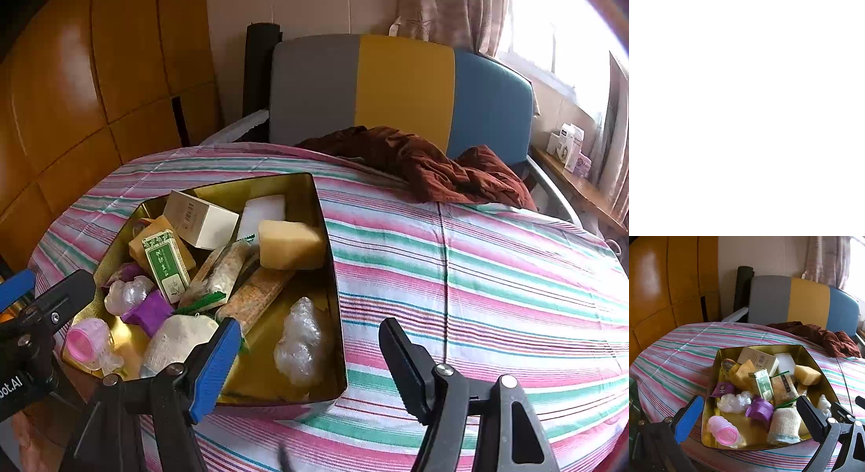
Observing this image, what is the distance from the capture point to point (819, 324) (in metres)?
0.821

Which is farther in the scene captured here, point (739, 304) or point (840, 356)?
point (739, 304)

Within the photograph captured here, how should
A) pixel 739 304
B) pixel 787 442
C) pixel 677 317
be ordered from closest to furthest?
pixel 787 442 → pixel 677 317 → pixel 739 304

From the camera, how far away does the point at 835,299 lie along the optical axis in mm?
679

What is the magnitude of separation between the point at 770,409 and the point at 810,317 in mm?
931

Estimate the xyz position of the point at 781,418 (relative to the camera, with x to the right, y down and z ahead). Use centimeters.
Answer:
(5.7, 10.6, 15.5)

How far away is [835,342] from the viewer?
37.0 cm

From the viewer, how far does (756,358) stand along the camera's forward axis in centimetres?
28.0

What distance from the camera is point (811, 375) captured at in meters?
0.226

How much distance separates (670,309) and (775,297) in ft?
2.967

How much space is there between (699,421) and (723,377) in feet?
0.454

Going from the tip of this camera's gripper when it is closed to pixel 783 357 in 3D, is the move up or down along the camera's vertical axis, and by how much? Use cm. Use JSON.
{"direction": "up", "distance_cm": 3.5}

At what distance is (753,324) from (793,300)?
21.45 inches

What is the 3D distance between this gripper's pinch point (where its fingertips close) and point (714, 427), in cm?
8.3

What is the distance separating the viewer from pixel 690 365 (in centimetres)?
35.1

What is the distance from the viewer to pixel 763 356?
0.898 ft

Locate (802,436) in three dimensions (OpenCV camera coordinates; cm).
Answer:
(11.5, 16.7, 16.0)

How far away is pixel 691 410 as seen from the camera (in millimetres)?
78

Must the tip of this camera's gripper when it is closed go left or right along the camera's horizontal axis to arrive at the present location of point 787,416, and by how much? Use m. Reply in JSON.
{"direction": "right", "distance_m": 0.065}

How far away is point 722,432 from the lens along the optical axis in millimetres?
125

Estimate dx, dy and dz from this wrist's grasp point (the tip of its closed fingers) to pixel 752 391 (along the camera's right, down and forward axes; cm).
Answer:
(1.0, 3.3, 9.5)

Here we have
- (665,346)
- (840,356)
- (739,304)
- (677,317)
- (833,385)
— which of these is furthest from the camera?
(739,304)

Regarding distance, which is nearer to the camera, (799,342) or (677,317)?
(799,342)

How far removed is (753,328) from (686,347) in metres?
0.343

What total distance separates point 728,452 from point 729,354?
0.270 m

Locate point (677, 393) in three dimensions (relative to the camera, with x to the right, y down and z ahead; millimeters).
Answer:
(-197, 105, 255)

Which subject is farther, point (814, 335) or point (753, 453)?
point (814, 335)
